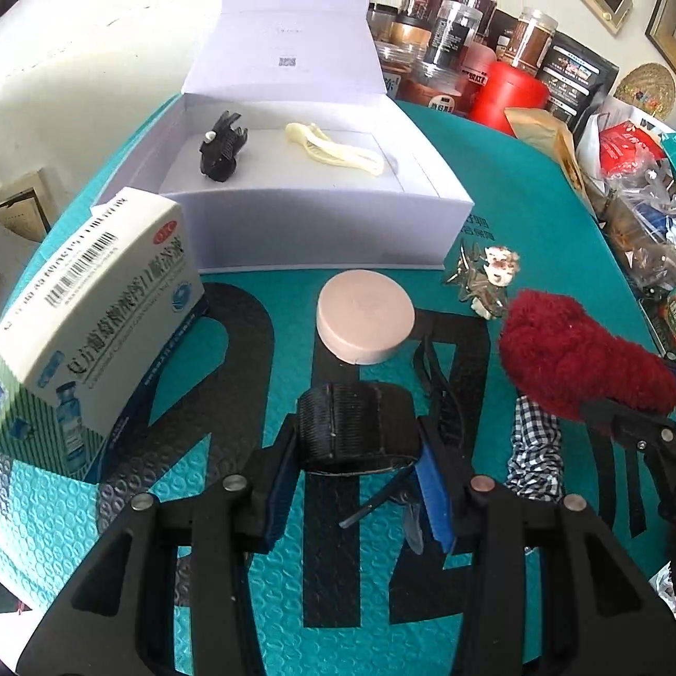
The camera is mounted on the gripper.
<question>Ignore everything else; how wide is the round pink puck, in cm?</question>
<answer>A grasp on the round pink puck requires a jaw opening of about 5 cm.</answer>
<question>How far from the camera would you say the round pink puck is, in cm?</question>
<answer>Looking through the camera, the round pink puck is about 16 cm away.</answer>
